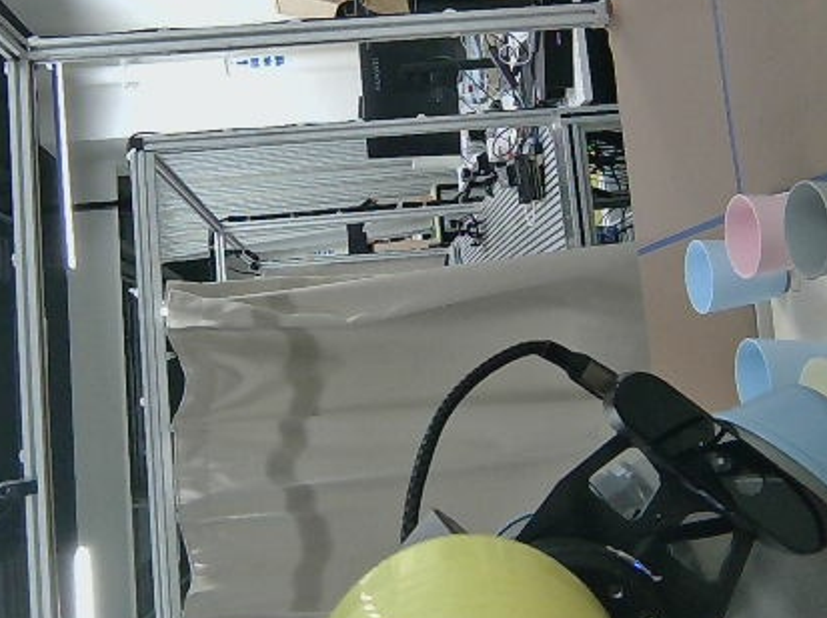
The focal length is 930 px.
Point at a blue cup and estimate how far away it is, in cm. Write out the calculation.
Location: (767, 365)
Opposite edges: (734, 374), (821, 342)
Apparent span = √((821 - 734)² + (374 - 342)²) = 93 px
Real span ≈ 8.0 cm
Distance from the camera = focal length · real span / apparent span = 930 · 8.0 / 93 = 80.0 cm
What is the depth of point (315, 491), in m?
1.947
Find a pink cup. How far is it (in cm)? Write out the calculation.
Location: (755, 217)
Opposite edges: (753, 195), (760, 273)
Apparent span = √((760 - 753)² + (273 - 195)²) = 78 px
Real span ≈ 6.9 cm
Distance from the camera = focal length · real span / apparent span = 930 · 6.9 / 78 = 82.3 cm
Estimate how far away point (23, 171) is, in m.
1.370
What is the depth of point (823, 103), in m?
0.840
